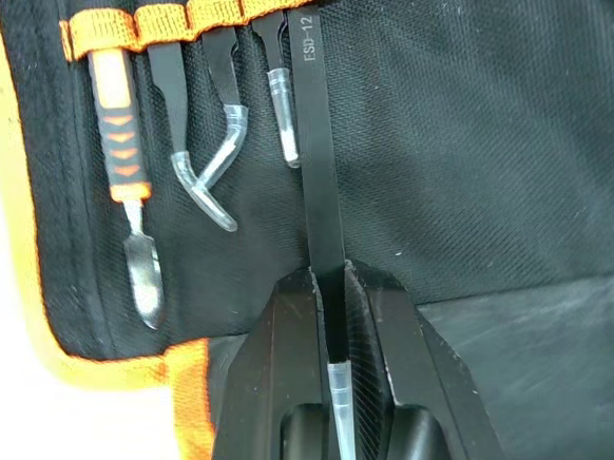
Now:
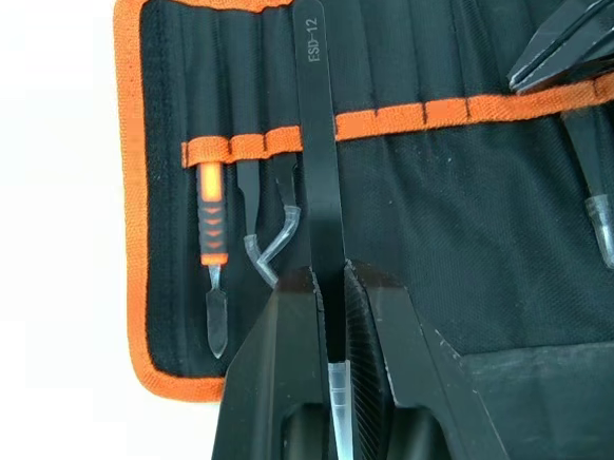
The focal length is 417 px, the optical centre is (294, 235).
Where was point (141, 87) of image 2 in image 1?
out of view
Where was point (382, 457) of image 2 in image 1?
on the gripper
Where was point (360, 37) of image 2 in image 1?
out of view
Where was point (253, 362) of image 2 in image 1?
on the gripper
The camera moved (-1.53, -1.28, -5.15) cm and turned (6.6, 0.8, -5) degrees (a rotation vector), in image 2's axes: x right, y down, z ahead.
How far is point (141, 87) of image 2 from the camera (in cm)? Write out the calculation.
Match in image 1: out of view, so can't triangulate
Depth by eye ≈ 17.0 cm
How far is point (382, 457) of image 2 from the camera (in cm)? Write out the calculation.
Match in image 1: it moves with the camera, so can't triangulate
Depth by eye ≈ 6.3 cm
